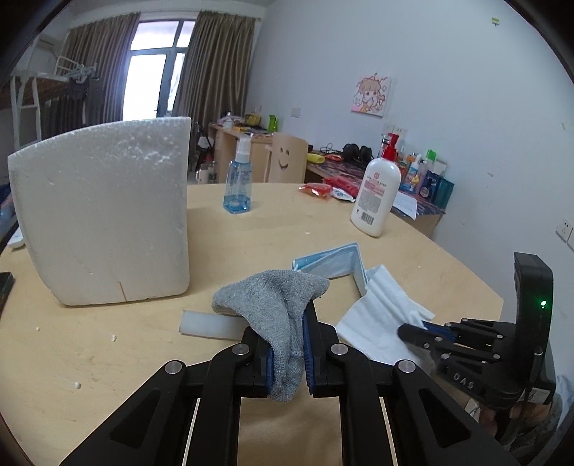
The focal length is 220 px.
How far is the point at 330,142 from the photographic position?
5.077ft

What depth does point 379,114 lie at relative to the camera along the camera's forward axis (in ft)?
3.690

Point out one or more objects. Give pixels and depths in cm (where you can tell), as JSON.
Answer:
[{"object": "grey sock", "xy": [273, 305], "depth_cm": 10.6}, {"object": "round wooden table", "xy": [90, 358]}, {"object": "tissue", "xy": [377, 315], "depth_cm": 21.2}, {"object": "small white foam stick", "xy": [208, 324], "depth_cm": 17.1}, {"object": "big white foam block", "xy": [104, 212], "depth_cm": 11.9}]

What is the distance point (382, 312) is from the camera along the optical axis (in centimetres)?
21.3

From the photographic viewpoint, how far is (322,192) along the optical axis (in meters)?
0.519

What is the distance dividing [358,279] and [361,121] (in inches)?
55.43

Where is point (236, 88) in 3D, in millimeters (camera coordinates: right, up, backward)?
(-806, 2516, -2706)

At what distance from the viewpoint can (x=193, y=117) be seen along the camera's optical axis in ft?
8.692

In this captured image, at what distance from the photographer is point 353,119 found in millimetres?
1318

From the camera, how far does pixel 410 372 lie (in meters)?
0.061

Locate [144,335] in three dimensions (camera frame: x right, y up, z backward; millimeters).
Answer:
(-124, -74, -150)

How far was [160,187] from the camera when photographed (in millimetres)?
134

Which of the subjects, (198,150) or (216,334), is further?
(198,150)

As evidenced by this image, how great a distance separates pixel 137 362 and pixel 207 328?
0.229 ft

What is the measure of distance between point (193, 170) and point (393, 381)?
10.957 ft

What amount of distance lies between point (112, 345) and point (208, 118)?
140.41 inches

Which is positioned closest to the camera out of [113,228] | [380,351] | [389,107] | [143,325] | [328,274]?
[113,228]

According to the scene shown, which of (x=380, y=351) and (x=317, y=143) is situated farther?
(x=317, y=143)
